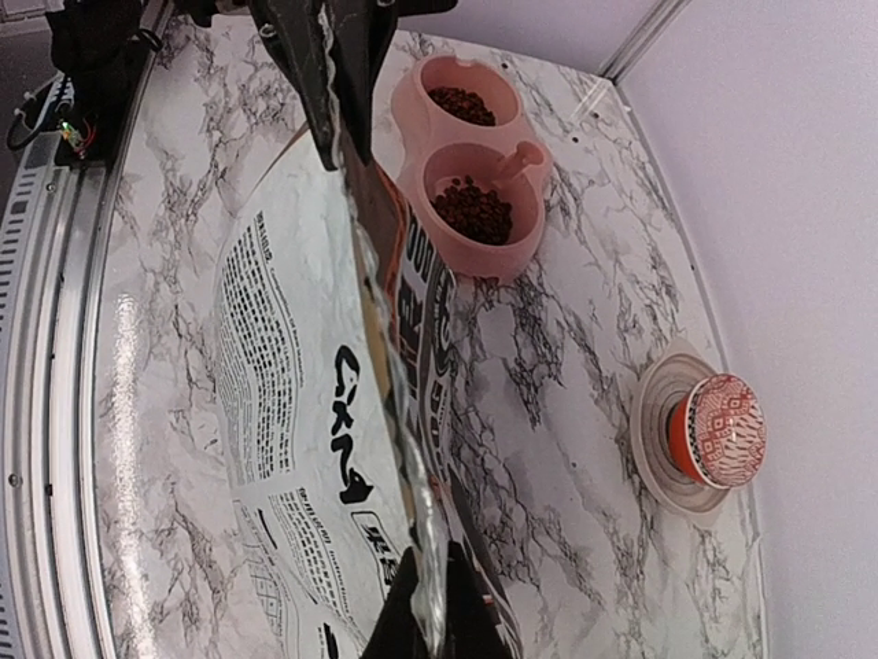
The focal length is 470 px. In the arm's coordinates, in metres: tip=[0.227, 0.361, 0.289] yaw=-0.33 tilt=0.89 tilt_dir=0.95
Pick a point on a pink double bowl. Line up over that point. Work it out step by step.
Pink double bowl: pixel (504, 157)
Going straight down, the gripper lands at: (310, 524)
Offset right in the picture ≈ 0.167 m
Offset up in the picture ≈ 0.355 m
Picture right, in the arm's axes = (cos(yaw), sin(yaw)) = (cos(-0.33), sin(-0.33)) = (0.946, -0.324)
Picture up, in the arm's axes = (-sin(yaw), cos(yaw)) = (0.324, 0.946)
Move = offset right × picture right + offset up × picture up = 0.167 × (0.946, -0.324) + 0.355 × (0.324, 0.946) = (0.273, 0.282) m
Target = tip + move = (0.227, 0.361) + (0.273, 0.282) = (0.500, 0.643) m
Distance to move = √(0.273² + 0.282²) = 0.392 m
Lined up before the move (within 0.02 m)? 0.392 ≥ 0.02, so no
